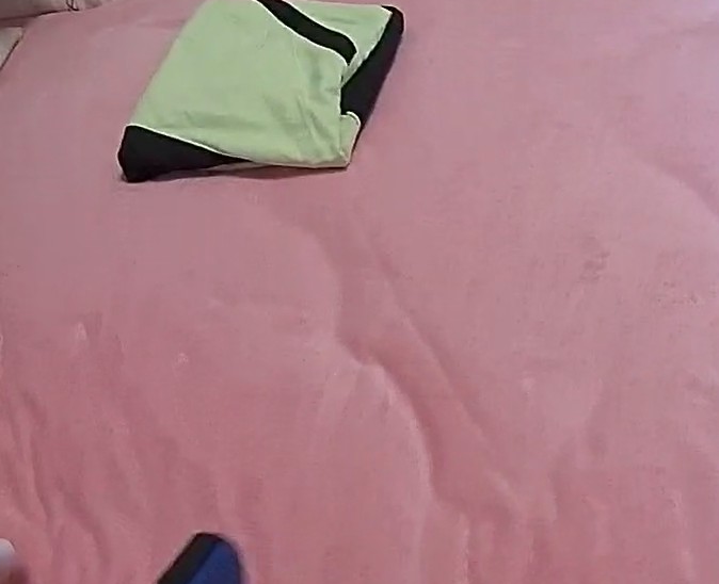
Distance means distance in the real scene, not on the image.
Q: What is the Euclidean distance between the spot at <325, 324> and the spot at <128, 298>?
A: Around 20.5cm.
Q: Looking at this photo, is the spot at <500, 565> or the spot at <500, 343> farther from where the picture was taken?
A: The spot at <500, 343>.
Q: hey which is further back, the spot at <546, 412> or the spot at <128, 298>
A: The spot at <128, 298>.
